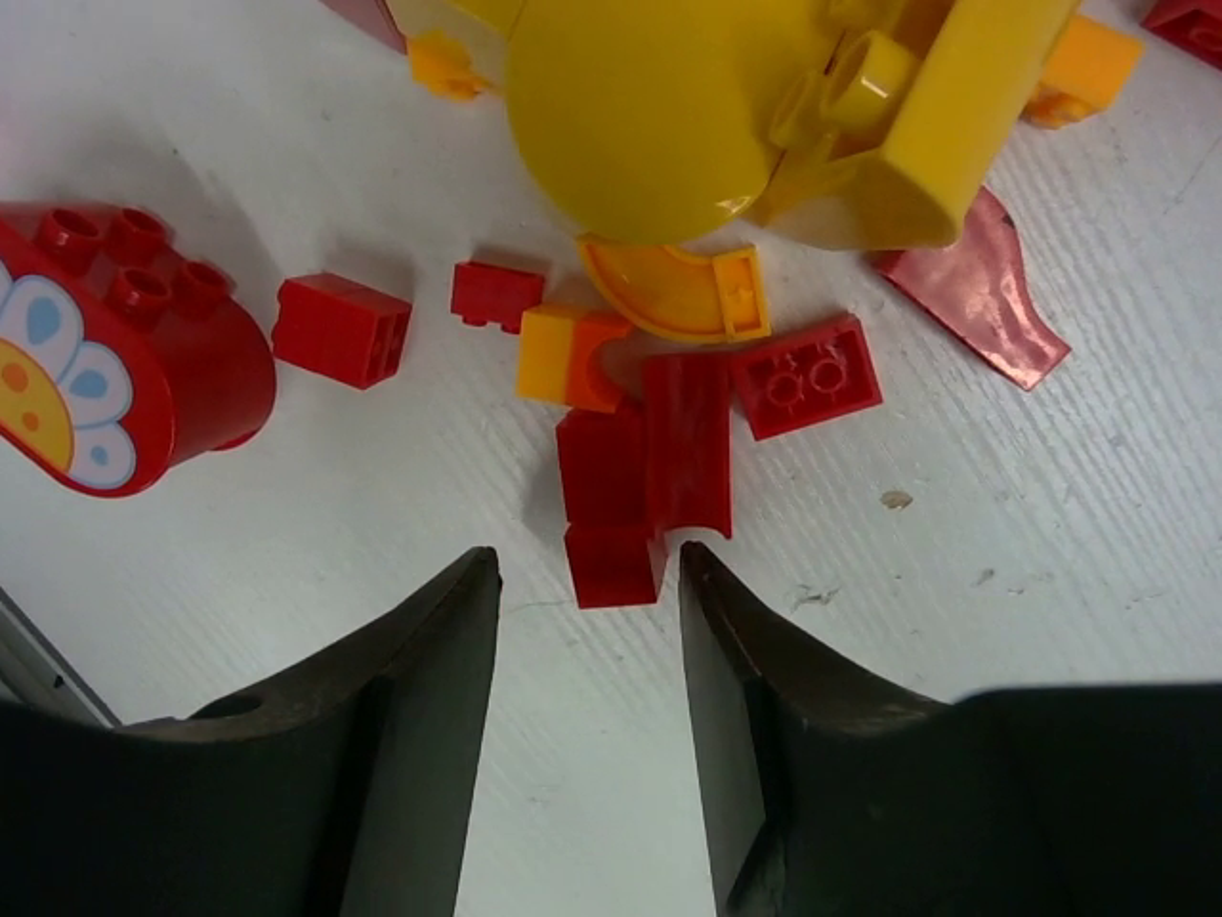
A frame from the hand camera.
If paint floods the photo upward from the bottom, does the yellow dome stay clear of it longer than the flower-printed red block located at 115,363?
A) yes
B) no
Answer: A) yes
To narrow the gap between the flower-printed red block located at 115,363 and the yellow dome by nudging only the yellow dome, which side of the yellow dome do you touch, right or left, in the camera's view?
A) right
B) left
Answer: A) right
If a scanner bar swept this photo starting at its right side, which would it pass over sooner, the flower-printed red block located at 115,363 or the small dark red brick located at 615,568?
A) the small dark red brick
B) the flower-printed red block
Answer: A) the small dark red brick
